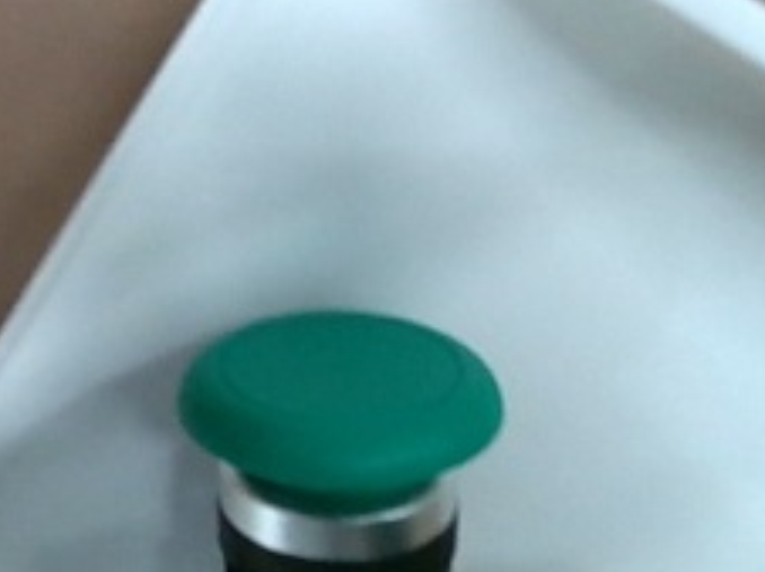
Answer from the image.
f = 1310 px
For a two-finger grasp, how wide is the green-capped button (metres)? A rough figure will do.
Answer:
0.04 m
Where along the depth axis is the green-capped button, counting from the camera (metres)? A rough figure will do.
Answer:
0.16 m
